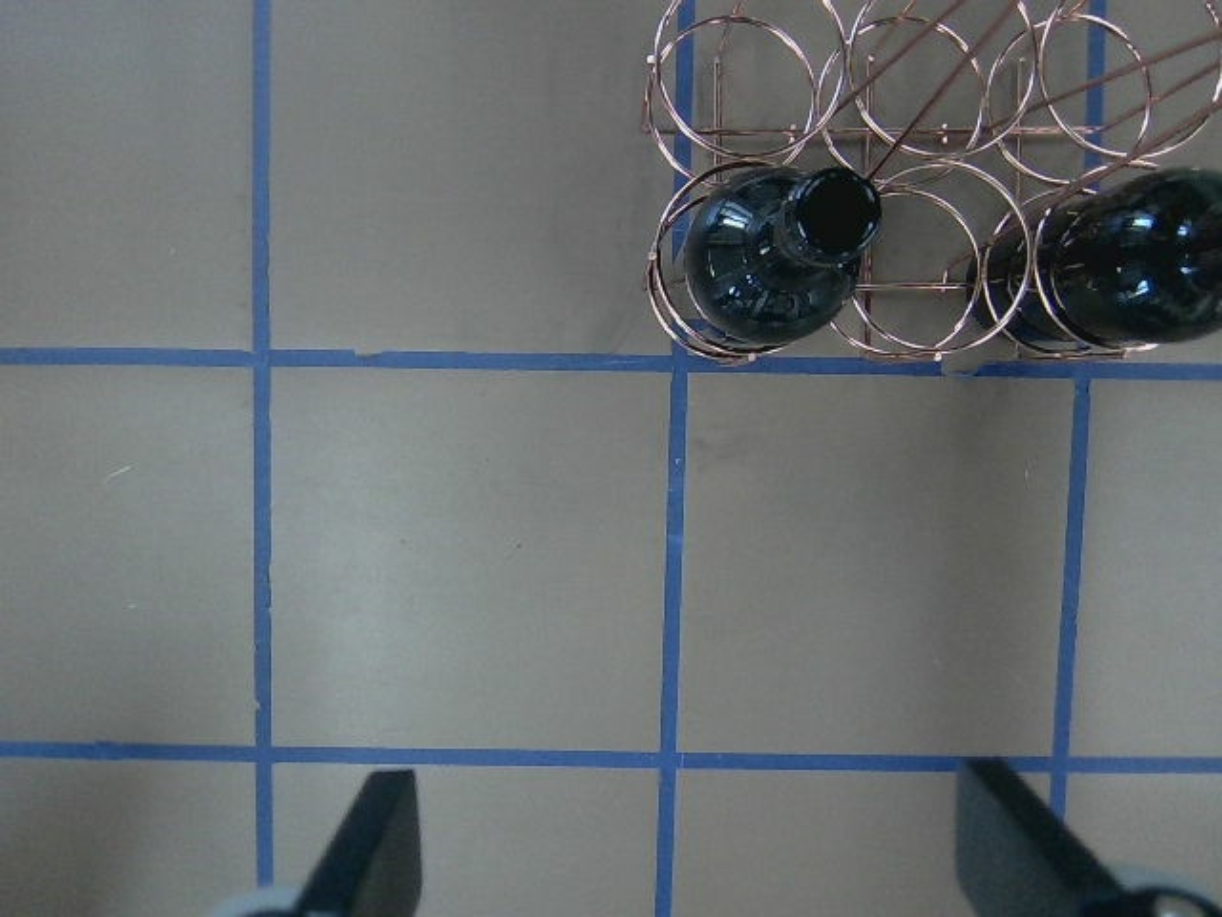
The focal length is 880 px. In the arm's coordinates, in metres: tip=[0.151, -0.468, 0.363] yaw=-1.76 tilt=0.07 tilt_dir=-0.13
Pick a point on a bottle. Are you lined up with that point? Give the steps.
Bottle: pixel (774, 285)
Spot straight below the gripper: (641, 544)
Gap right in the picture ≈ 0.049 m
Gap up in the picture ≈ 0.120 m
Picture right, in the arm's axes = (cos(yaw), sin(yaw)) = (cos(-1.76), sin(-1.76)) = (-0.188, -0.982)
Picture up, in the arm's axes = (-sin(yaw), cos(yaw)) = (0.982, -0.188)
Move = gap right · picture right + gap up · picture up = 0.049 · (-0.188, -0.982) + 0.120 · (0.982, -0.188) = (0.109, -0.071) m
Target = tip + move = (0.151, -0.468) + (0.109, -0.071) = (0.260, -0.539) m
Length of the move = √(0.109² + (-0.071)²) = 0.130 m
Lined up (within 0.02 m)? 0.130 ≥ 0.02, so no
